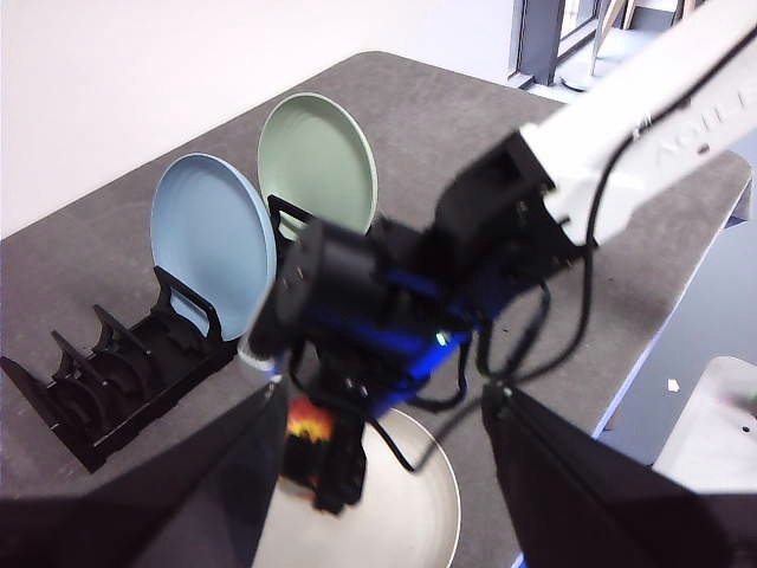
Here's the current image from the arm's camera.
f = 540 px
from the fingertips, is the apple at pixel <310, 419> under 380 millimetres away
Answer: yep
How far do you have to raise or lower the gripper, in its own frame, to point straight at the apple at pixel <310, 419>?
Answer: 132 millimetres down
